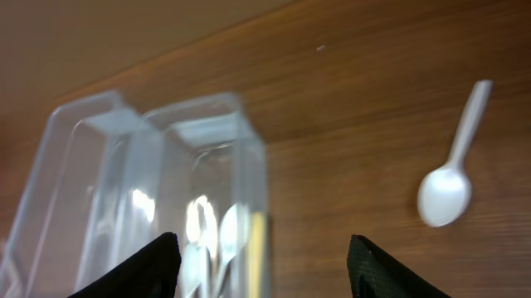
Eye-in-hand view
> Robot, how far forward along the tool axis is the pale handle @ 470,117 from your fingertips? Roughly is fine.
8 in
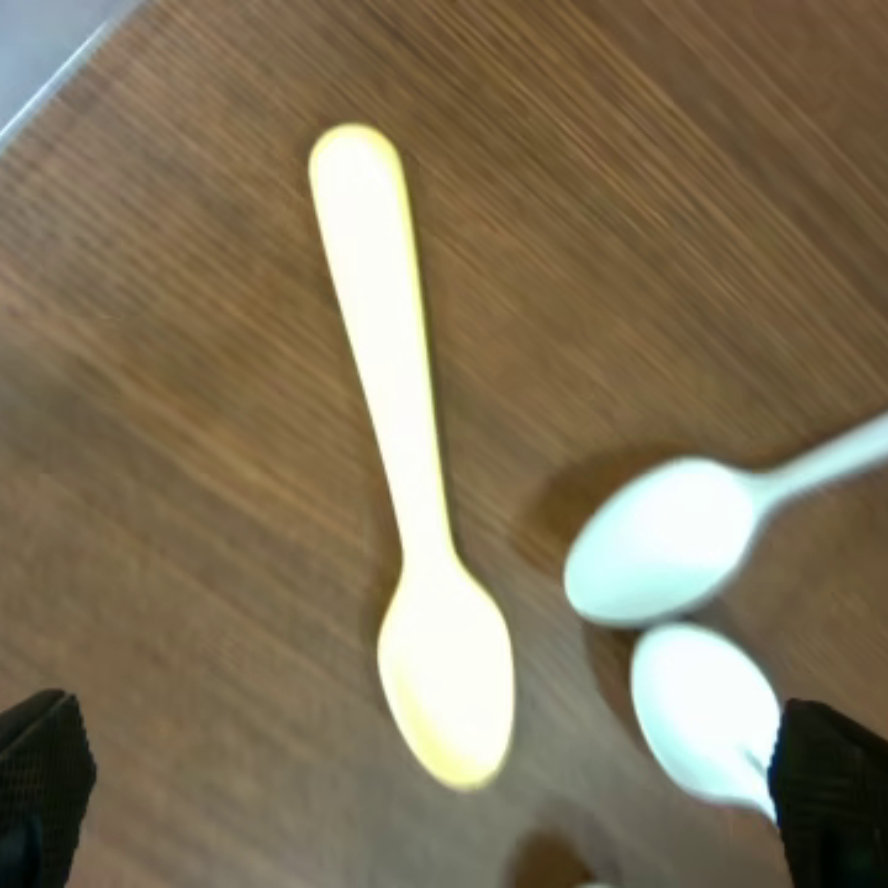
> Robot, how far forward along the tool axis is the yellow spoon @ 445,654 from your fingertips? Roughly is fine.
3 in
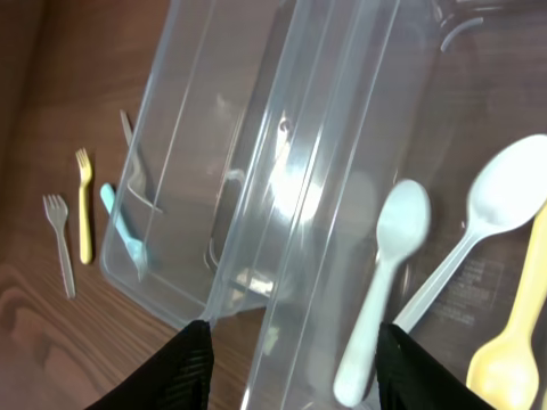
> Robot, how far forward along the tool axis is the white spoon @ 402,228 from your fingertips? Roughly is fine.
6 in
